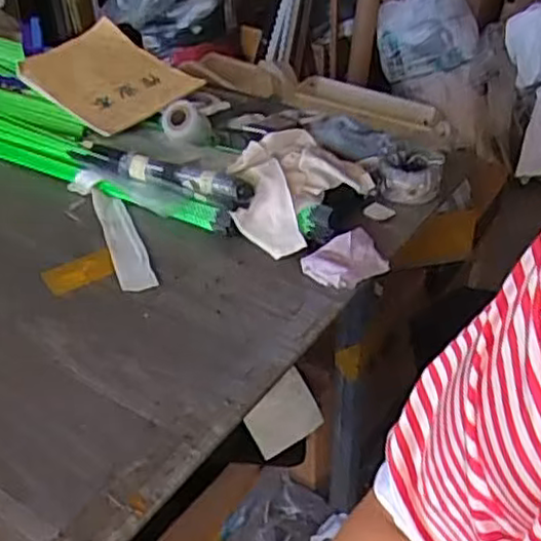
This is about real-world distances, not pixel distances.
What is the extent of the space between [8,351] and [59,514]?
219 mm

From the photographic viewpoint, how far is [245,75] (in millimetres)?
1837

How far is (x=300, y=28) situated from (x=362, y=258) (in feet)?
6.74

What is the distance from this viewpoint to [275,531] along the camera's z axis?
1.25 metres

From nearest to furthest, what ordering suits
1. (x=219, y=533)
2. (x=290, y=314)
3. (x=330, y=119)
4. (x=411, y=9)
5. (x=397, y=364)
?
(x=290, y=314)
(x=330, y=119)
(x=219, y=533)
(x=397, y=364)
(x=411, y=9)

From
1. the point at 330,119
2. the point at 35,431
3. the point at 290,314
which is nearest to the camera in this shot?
the point at 35,431

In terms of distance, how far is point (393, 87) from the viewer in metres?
2.59

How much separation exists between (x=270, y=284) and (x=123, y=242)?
19.2 cm

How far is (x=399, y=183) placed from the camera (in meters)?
0.92

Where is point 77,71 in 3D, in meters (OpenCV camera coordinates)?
(-0.308, -0.318, 1.159)

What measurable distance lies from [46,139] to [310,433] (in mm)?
592

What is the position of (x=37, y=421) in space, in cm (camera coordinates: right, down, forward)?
(-21.5, 14.0, 66.7)

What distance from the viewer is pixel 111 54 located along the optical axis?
119.9 centimetres

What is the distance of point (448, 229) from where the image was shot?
1.42 metres

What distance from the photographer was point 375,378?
4.490ft

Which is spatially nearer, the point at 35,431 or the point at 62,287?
the point at 35,431

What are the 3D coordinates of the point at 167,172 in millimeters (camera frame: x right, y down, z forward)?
(-130, -123, 914)

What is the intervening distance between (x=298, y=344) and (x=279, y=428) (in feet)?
1.44

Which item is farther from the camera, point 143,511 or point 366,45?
point 366,45

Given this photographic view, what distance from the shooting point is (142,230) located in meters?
0.91

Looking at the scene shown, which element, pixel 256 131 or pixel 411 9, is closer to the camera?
pixel 256 131

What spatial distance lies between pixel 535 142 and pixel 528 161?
6.7 cm

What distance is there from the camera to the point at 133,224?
2.989 feet
